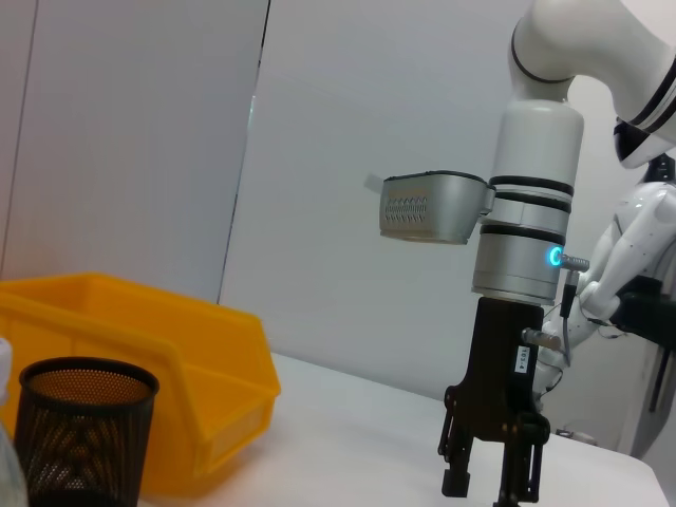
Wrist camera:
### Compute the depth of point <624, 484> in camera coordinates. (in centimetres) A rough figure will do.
68 centimetres

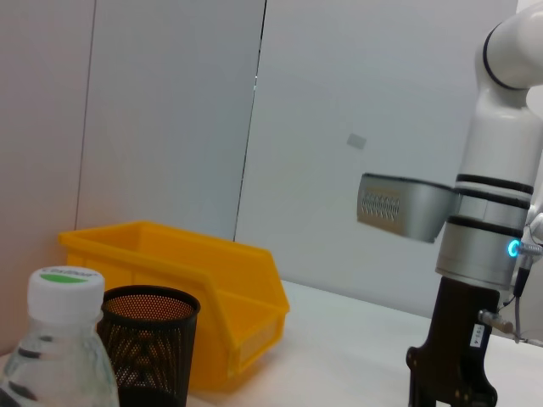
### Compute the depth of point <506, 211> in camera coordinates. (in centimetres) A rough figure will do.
42 centimetres

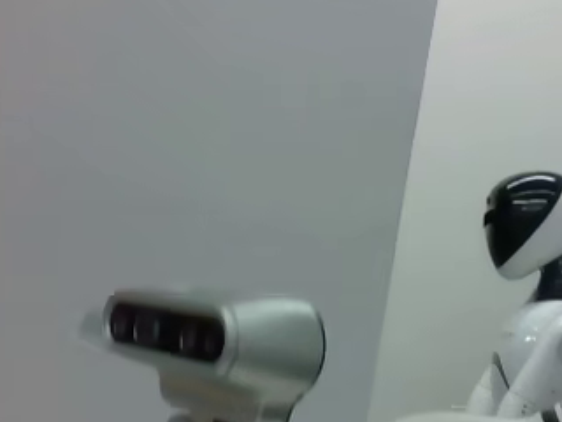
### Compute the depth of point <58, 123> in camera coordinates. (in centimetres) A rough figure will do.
80 centimetres

